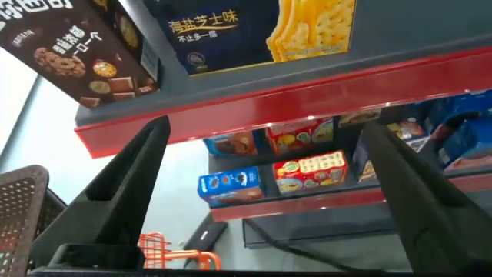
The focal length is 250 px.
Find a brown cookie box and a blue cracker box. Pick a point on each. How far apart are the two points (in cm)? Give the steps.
Brown cookie box: at (75, 38), depth ≈ 18.9 cm
Blue cracker box: at (231, 187), depth ≈ 52.9 cm
Difference in the image plane ≈ 19.7 cm
Depth difference = 52.9 - 18.9 = 34.0 cm
Total distance = √(difference in the image plane² + depth difference²) = √(19.7² + 34.0²) = 39.3 cm
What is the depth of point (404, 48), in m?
0.217
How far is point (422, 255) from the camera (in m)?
0.083
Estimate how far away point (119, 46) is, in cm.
20.1
